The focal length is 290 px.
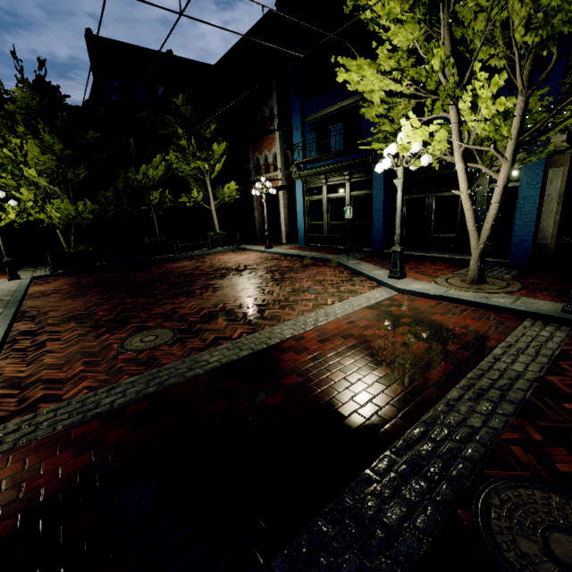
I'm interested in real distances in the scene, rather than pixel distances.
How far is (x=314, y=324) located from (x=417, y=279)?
12.9 ft

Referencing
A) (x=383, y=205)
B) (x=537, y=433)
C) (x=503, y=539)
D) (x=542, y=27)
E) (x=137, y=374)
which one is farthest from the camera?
(x=383, y=205)

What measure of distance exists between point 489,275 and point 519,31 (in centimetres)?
508

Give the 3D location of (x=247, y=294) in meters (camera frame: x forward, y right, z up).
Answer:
(7.90, -1.07, -0.23)

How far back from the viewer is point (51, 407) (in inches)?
141

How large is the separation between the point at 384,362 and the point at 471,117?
5115 mm

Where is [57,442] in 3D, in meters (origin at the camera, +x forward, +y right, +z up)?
(3.00, -2.40, -1.65)

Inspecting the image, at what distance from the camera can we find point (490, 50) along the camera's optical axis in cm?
586

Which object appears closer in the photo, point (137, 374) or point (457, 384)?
point (457, 384)

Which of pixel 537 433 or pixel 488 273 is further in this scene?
pixel 488 273

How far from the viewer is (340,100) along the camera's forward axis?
12.8 m

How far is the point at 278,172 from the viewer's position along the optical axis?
1711 centimetres

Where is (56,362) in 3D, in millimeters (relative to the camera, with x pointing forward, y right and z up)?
(4762, -3817, -1272)

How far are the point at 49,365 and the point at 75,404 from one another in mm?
1639

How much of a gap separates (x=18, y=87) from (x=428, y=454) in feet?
52.7

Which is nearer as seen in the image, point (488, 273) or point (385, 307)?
point (385, 307)

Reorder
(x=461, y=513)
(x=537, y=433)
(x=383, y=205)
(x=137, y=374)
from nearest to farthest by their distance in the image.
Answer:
1. (x=461, y=513)
2. (x=537, y=433)
3. (x=137, y=374)
4. (x=383, y=205)

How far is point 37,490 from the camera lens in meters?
2.48

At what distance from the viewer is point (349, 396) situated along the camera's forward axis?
3422 millimetres

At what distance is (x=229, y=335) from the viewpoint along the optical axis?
535 cm

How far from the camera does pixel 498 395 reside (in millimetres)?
3266

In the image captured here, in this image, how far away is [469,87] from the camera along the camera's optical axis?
5.28 m

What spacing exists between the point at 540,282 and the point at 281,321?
6.28 meters
